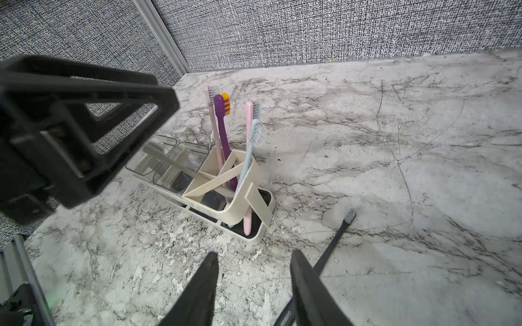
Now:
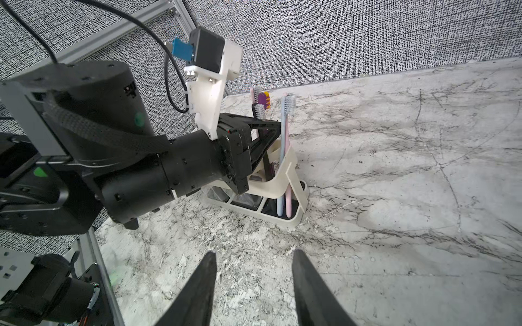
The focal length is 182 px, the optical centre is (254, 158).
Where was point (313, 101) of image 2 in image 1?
[279, 86]
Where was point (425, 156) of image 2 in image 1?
[385, 151]
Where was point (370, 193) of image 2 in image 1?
[334, 189]
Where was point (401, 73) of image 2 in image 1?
[365, 61]
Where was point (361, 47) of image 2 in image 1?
[329, 29]
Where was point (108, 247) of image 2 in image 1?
[42, 260]
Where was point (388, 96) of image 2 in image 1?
[353, 85]
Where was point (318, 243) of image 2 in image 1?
[284, 245]
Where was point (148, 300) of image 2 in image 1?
[96, 322]
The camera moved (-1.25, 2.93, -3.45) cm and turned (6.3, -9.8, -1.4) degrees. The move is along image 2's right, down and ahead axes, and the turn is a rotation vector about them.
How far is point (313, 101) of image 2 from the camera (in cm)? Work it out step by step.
In image 1: (279, 86)
Lens distortion: small
With the camera's turn undone = (279, 86) rotated by (-6.3, 9.8, 1.4) degrees = (312, 107)
Shift in y = 107 − 101 = 6 px, too small to triangulate
Depth ≈ 56.2 cm
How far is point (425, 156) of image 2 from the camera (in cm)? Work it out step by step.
In image 1: (385, 151)
Lens distortion: small
With the camera's turn undone = (385, 151) rotated by (-6.3, 9.8, 1.4) degrees = (440, 176)
Shift in y = 176 − 156 = 20 px
Pixels from centre = 176 − 158 = 18 px
Depth = (focal length × move down − pixels from centre × move ahead) / shift = (182 × 2.93 − 18 × (-3.45)) / 20 = (533.26 − (-62.1)) / 20 = 595.36 / 20 = 29.8 cm
